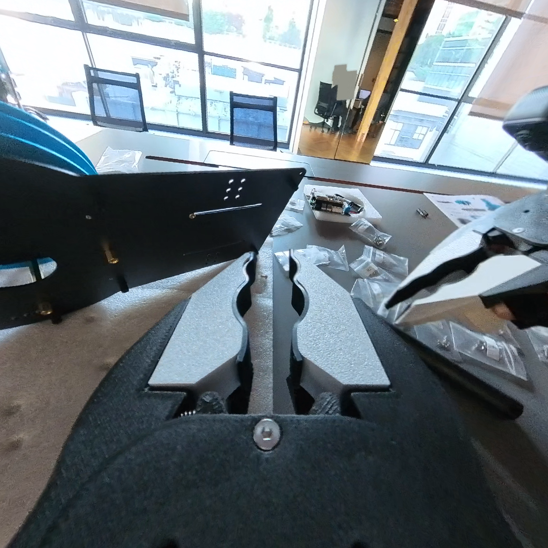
Depth-wise, the black metal plate at 148,222 or the table at 320,233: which comes first?
=> black metal plate
is the camera less than 0.31 m away from the grey foam sheet at 74,370
=> yes
Tell me the distance from the viewpoint to pixel 317,10. Measure in meters.
=> 2.22
what's the gap in depth from pixel 191,100 to pixel 518,165
Measure in meters.
=> 0.65
What's the length of the vector from the table at 320,233 to the black metal plate at 148,222 (meters)?
=> 0.26
Which is nearest the camera out of pixel 83,2 and pixel 387,143?
=> pixel 83,2
How far is it from the grey foam sheet at 74,370 over to pixel 83,2 (meters)?
=> 4.00
